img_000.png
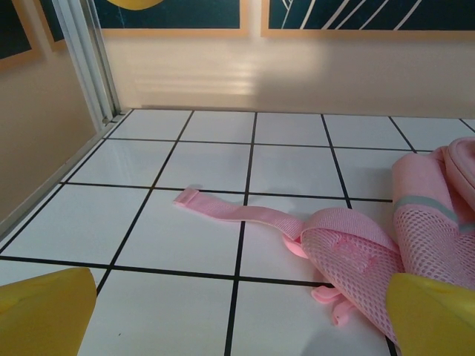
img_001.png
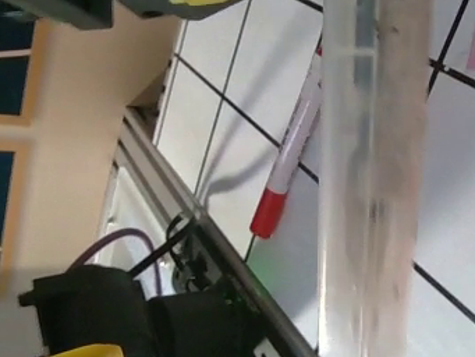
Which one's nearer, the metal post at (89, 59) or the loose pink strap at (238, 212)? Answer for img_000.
loose pink strap
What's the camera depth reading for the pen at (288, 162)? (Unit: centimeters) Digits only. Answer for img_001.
38.3
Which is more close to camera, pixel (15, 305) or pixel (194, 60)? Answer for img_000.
pixel (15, 305)
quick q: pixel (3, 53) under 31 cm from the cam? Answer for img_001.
no
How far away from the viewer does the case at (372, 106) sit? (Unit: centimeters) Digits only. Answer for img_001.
10.2
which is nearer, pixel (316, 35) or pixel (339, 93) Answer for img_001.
pixel (339, 93)
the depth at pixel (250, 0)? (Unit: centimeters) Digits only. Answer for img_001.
43.4
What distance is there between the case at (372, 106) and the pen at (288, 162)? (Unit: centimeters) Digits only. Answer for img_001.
28.2
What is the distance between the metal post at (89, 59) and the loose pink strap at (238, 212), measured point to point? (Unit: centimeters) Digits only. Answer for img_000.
36.2
